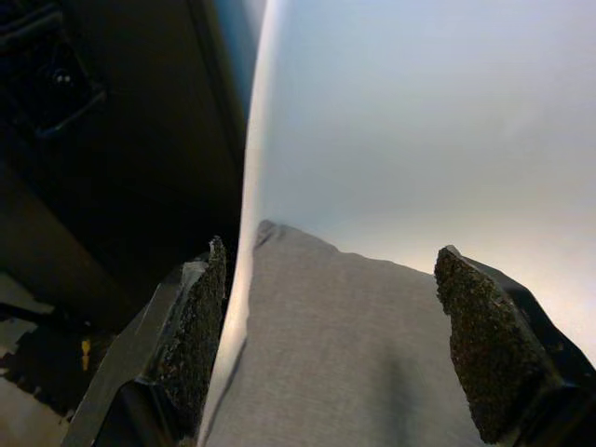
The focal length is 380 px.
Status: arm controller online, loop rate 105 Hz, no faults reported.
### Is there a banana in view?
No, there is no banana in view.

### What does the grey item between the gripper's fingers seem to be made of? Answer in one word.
Fabric

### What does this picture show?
Two dark, rough-textured gripper fingers are held over a grey cloth lying on a smooth white surface, with a dark area off to the left.

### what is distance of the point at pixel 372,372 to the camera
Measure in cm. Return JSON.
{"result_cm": 27.3}

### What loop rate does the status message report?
105 Hz

